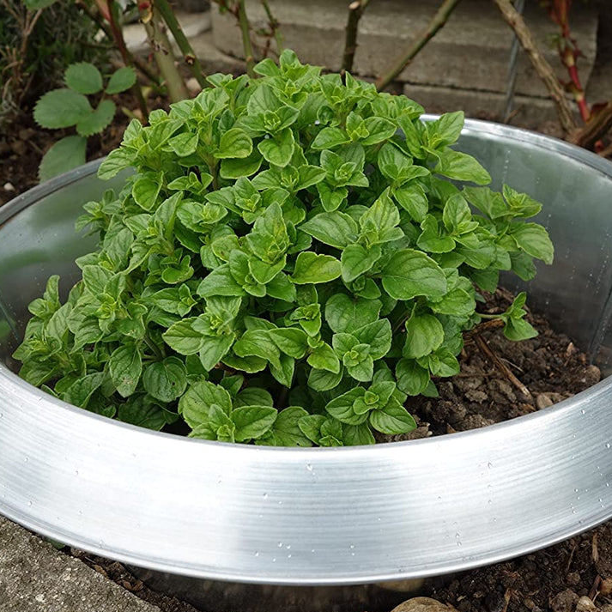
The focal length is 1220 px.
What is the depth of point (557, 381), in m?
0.728
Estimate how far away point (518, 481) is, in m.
0.503
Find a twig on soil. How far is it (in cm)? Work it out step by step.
Location: (502, 368)
Opposite edges: (475, 335), (530, 401)
Size in pixels = √((530 - 475)² + (401 - 335)²) = 86 px
Actual size ≈ 5.0 cm
Distance from the camera = focal length × actual size / size in pixels = 1220 × 5.0 / 86 = 70.9 cm
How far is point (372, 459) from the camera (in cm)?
49.3
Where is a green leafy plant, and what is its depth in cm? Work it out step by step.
Location: (282, 264)
Opposite edges: (18, 347), (537, 202)
Size in pixels = √((537 - 18)² + (347 - 202)²) = 539 px
Actual size ≈ 25.2 cm
Distance from the camera = focal length × actual size / size in pixels = 1220 × 25.2 / 539 = 57.0 cm
